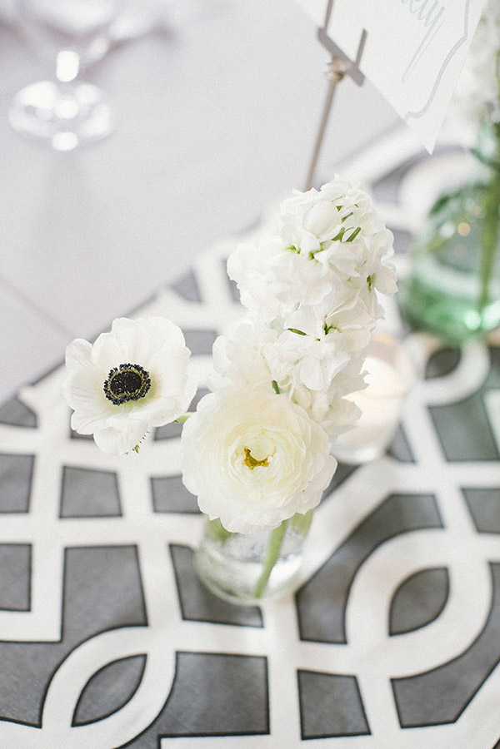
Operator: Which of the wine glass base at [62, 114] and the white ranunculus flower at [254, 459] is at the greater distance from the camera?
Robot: wine glass base
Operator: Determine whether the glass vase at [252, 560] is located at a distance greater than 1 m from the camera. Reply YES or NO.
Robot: NO
